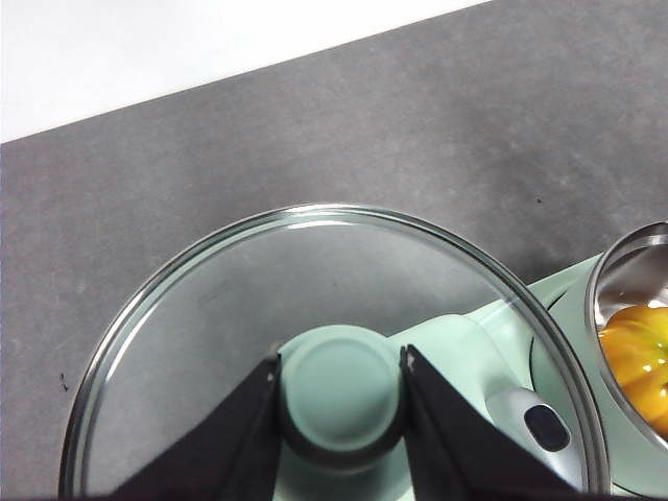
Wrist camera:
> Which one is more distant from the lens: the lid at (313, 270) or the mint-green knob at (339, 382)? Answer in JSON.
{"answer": "lid"}
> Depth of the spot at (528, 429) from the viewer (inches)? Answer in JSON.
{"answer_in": 10.0}
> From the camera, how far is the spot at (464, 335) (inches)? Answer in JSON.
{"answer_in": 13.3}
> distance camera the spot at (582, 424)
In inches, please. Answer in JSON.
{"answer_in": 5.6}
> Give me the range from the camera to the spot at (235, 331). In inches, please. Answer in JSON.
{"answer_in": 15.3}
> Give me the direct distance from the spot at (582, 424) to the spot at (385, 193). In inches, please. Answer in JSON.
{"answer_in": 13.9}
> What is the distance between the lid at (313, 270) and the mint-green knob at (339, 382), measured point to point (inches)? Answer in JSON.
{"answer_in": 12.1}
